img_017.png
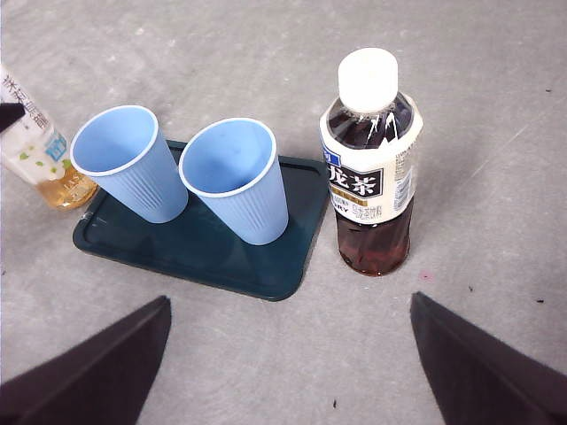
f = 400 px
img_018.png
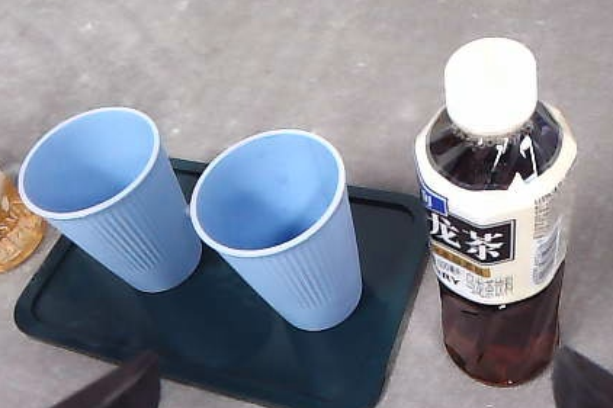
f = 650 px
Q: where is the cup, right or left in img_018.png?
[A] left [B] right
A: A
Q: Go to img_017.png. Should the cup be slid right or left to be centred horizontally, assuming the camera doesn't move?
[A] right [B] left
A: A
